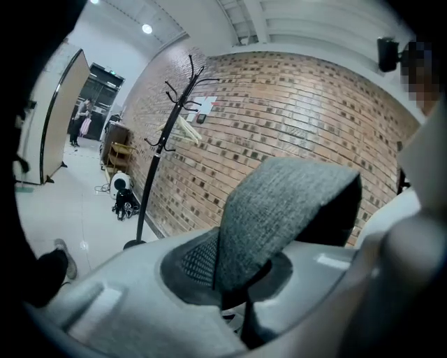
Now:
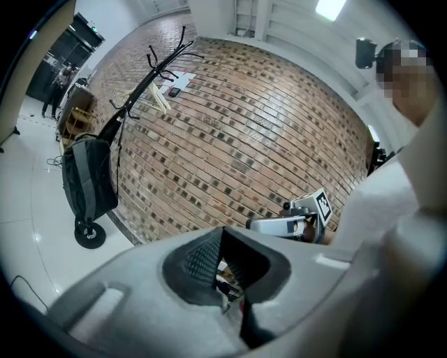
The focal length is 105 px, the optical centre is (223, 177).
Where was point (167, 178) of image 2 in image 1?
[208, 201]
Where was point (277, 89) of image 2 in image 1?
[301, 90]
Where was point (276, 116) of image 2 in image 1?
[308, 121]
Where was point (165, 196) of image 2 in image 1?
[207, 217]
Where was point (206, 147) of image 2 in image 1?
[241, 169]
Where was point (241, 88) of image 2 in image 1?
[264, 100]
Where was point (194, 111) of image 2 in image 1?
[224, 134]
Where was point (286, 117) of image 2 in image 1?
[318, 121]
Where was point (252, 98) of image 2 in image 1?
[278, 108]
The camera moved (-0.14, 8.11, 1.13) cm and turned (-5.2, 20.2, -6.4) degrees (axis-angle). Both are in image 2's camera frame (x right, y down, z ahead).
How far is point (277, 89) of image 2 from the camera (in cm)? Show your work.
In image 1: (301, 90)
Lens distortion: too large to triangulate
Estimated depth: about 68.2 cm
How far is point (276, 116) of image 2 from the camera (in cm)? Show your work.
In image 1: (308, 121)
Lens distortion: too large to triangulate
Estimated depth: about 68.0 cm
